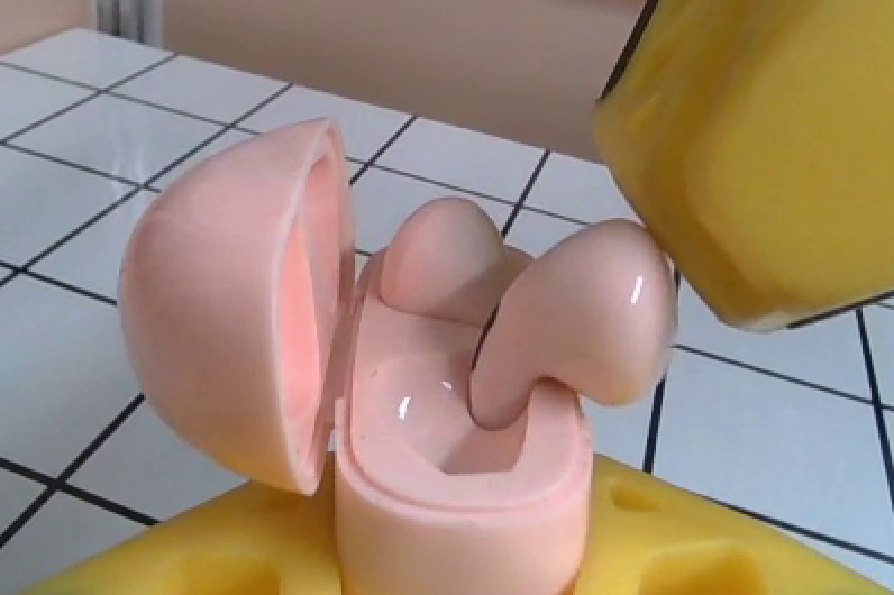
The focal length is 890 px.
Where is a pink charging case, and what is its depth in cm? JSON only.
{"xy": [259, 349], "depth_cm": 6.9}
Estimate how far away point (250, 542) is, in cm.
7.6
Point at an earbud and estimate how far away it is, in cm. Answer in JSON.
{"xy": [582, 317], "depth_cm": 7.6}
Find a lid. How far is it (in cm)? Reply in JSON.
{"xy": [239, 261], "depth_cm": 7.0}
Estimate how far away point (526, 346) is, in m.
0.08
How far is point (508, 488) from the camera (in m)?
0.07
